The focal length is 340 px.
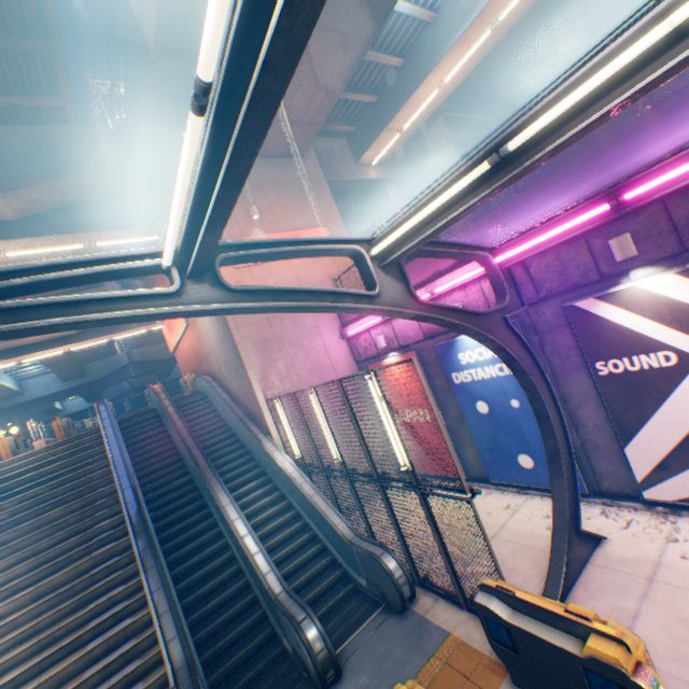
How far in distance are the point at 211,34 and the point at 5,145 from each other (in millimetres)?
13110

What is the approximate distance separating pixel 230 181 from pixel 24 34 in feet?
37.2

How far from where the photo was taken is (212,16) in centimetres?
152

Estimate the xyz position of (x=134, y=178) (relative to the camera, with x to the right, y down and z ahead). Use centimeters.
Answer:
(-753, -595, 1232)

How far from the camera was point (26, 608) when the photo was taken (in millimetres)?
7484

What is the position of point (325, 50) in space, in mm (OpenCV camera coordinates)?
(-556, -8694, 10172)

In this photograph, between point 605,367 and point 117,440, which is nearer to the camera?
point 605,367

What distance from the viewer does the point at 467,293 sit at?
9000 mm

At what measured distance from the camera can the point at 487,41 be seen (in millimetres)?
12398

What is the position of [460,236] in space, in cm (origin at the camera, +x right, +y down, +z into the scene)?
(294, -275, 874)

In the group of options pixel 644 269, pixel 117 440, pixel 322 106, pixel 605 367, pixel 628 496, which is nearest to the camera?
pixel 644 269

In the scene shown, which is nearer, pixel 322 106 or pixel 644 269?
pixel 644 269

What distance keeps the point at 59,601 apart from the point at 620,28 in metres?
35.9

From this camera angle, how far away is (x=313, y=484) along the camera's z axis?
9625 millimetres

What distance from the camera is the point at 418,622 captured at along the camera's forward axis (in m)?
6.62

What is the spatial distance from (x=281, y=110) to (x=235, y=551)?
44.8 ft

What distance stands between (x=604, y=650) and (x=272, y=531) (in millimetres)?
7834

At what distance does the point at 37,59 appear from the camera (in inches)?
360

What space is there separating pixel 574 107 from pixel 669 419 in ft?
20.4

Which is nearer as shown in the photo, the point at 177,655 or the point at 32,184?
the point at 177,655

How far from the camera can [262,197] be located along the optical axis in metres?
13.5

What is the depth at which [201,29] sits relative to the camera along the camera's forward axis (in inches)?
392

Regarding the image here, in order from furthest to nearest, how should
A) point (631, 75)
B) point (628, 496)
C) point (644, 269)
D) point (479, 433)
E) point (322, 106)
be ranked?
point (322, 106) > point (479, 433) > point (628, 496) > point (644, 269) > point (631, 75)
